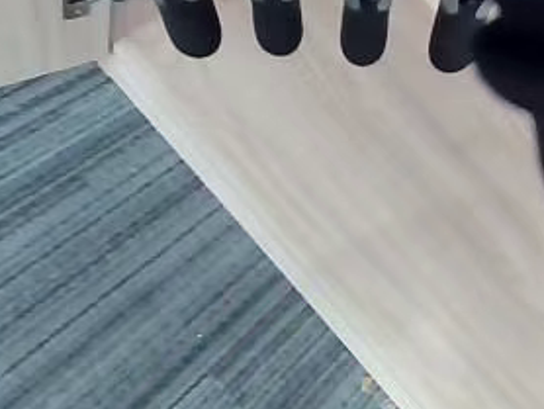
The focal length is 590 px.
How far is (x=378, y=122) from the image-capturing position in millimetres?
625

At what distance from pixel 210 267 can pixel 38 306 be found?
5.94 inches

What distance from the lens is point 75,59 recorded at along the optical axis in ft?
1.843

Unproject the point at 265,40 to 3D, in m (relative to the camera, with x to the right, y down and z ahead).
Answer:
(-0.002, -0.048, 0.171)

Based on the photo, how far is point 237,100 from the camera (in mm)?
594

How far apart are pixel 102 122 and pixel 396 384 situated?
0.397 m

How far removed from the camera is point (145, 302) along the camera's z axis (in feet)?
1.916

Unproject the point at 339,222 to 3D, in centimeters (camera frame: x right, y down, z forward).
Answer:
(6.8, 1.7, 58.8)

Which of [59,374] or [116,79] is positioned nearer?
[59,374]

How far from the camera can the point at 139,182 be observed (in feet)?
2.012

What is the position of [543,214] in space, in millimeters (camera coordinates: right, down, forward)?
(314, 12, 648)

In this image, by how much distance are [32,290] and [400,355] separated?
34.1cm

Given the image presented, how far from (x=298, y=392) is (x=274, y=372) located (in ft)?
0.100

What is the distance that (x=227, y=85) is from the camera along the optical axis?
596 mm

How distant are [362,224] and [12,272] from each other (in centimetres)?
31.9

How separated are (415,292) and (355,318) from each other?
67 mm

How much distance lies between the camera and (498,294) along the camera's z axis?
610 millimetres

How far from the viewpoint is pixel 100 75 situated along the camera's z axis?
0.633 metres

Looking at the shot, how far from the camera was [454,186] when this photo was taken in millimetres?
627
